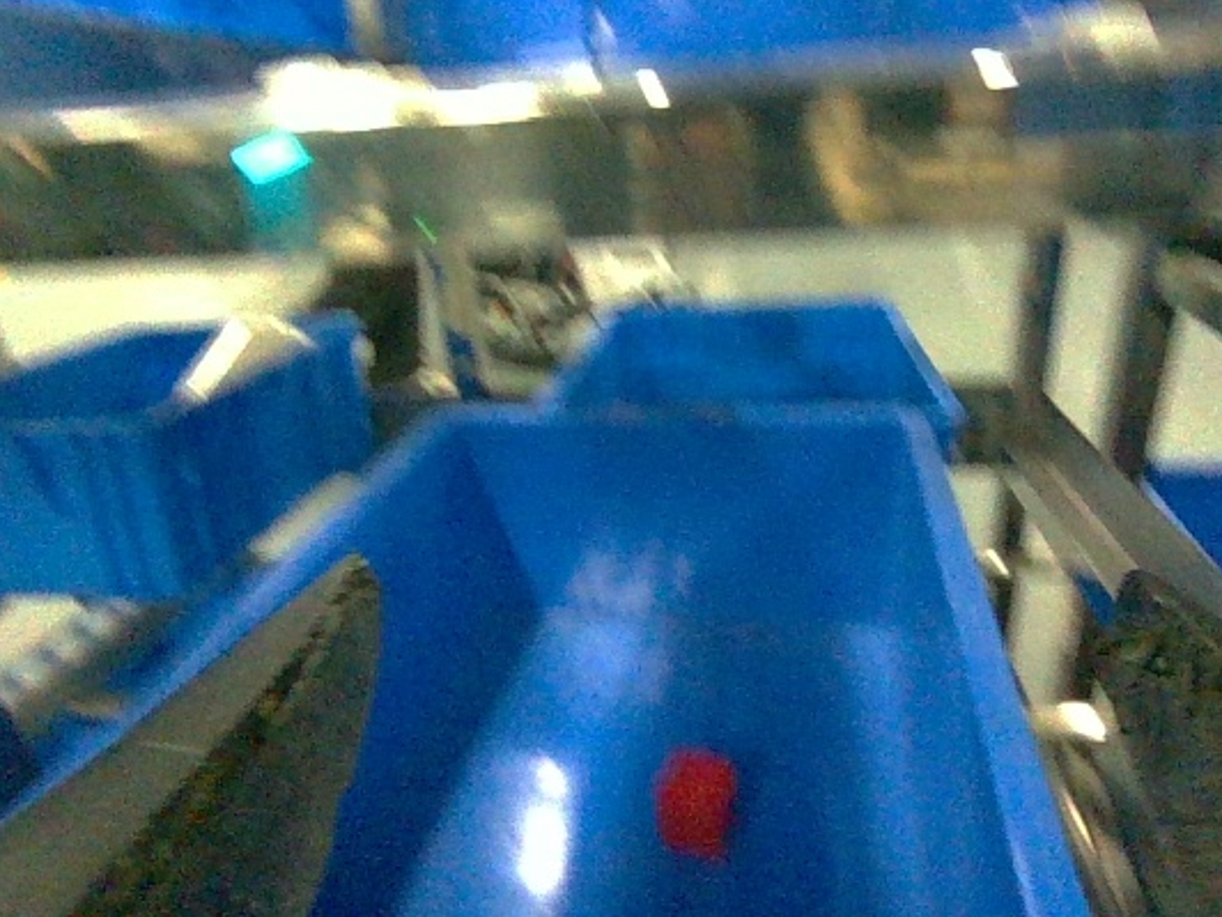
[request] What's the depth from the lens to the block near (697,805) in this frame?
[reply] Depth: 48.9 cm.
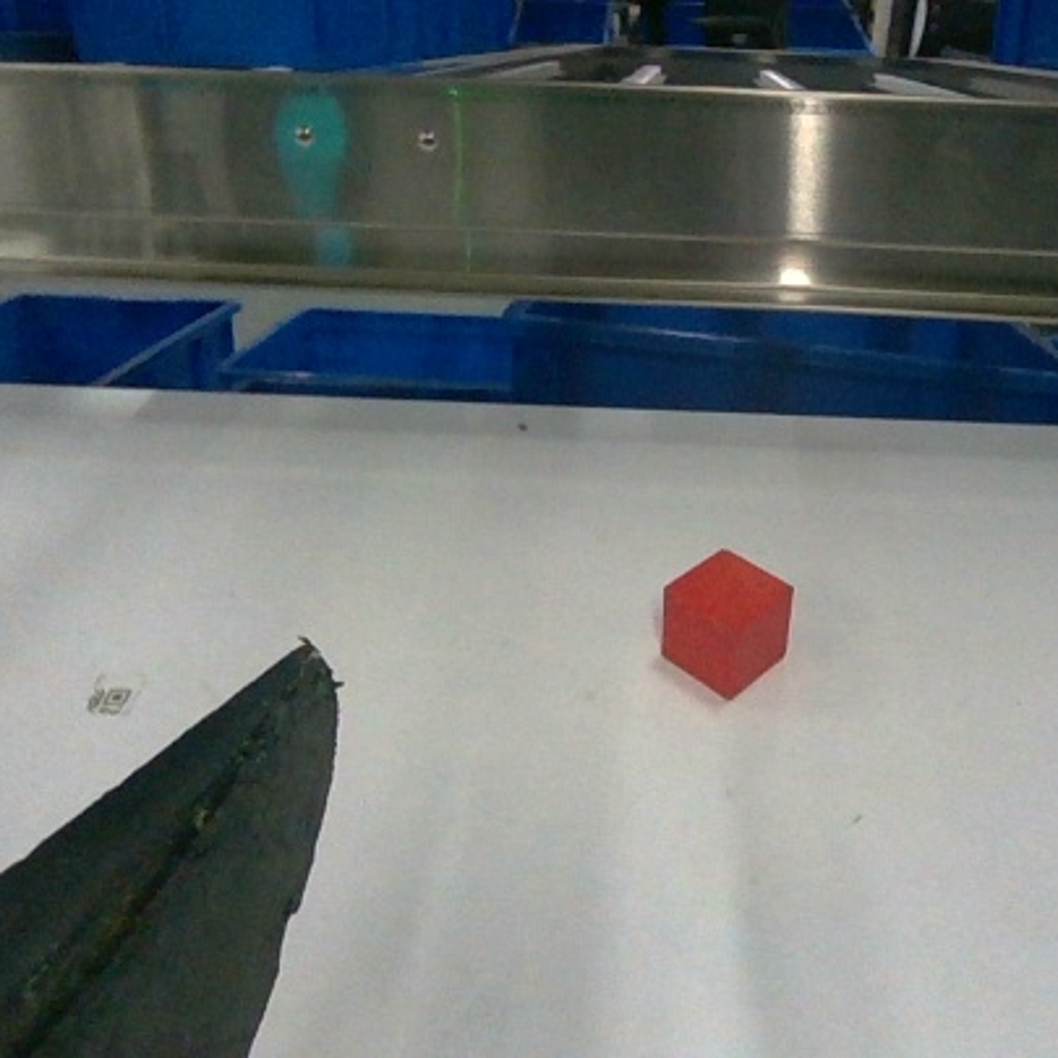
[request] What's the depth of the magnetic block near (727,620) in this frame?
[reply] Depth: 38.1 cm.
